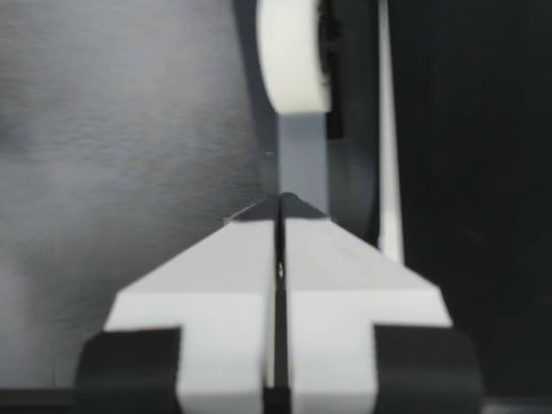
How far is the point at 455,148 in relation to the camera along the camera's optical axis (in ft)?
0.83

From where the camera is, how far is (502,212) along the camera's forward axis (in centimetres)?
25.3

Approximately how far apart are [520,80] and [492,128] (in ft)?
0.07

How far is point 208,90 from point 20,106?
0.11 m

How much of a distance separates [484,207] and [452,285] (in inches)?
1.63

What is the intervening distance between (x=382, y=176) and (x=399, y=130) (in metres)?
0.02

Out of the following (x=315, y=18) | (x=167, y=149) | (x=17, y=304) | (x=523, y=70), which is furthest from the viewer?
(x=17, y=304)

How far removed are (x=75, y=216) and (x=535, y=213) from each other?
0.24m

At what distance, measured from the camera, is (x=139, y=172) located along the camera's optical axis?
0.971 ft

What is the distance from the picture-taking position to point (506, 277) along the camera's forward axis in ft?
0.85

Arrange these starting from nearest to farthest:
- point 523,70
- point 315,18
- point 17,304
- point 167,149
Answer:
point 315,18 → point 523,70 → point 167,149 → point 17,304

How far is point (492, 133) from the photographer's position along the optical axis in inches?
9.71

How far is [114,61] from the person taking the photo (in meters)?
0.28

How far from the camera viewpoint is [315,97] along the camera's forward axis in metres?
0.21

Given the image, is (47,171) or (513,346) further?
(47,171)

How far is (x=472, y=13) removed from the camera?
23.7 cm

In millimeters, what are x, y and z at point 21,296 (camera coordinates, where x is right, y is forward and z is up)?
(-155, 337, -50)

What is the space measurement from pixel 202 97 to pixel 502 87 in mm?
141

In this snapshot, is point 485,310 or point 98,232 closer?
point 485,310

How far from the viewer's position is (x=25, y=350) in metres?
0.35

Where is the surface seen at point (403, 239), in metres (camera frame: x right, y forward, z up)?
(0.063, 0.268, -0.012)

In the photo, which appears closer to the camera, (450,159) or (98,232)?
(450,159)

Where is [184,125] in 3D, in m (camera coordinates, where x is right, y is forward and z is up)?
(-0.046, 0.282, 0.046)
